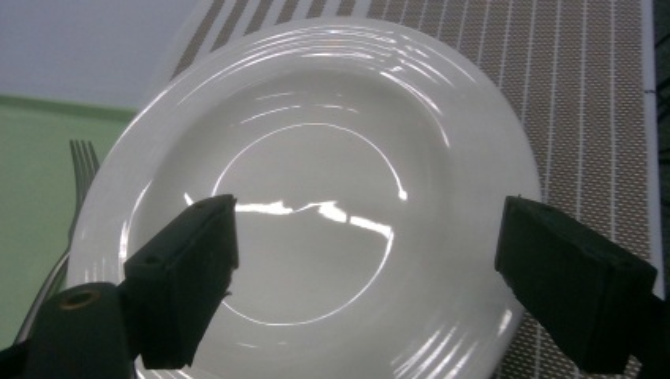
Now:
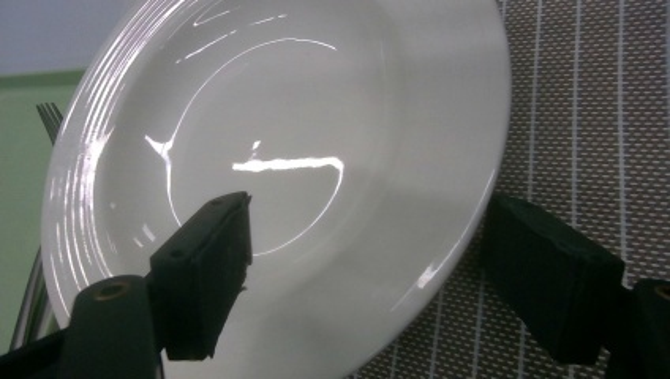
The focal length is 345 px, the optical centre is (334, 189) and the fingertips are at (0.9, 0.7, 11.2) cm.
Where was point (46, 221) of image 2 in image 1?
[74, 265]
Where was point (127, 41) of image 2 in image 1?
[178, 92]
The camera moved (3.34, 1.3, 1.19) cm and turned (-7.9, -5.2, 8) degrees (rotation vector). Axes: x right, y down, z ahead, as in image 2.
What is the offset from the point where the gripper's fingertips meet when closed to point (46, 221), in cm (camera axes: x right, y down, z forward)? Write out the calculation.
Match in image 1: (74, 265)
Lens distortion: small
With the camera's turn undone = (74, 265) rotated by (7.9, 5.2, -8) degrees = (134, 244)
Parallax in x = 134 - 46 = 88 px
Pixels from centre = 134 - 334 = -200 px
Depth = (focal length * move right - pixels from centre * move ahead) / parallax = (345 * 3.34 - (-200) * 1.19) / 88 = (1152.3 - (-238)) / 88 = 1390.3 / 88 = 15.8 cm
Right of the camera = (x - centre x) * depth / focal length = (46 - 334) * 15.8 / 345 = -13.2 cm
Down from the camera = (y - centre y) * depth / focal length = (221 - 189) * 15.8 / 345 = 1.5 cm
Offset = (right, down, depth) - fingertips = (-13.2, 1.5, 15.8) - (0.9, 0.7, 11.2) = (-14.1, 0.8, 4.6) cm
Would closing now pinch that exact spot? no
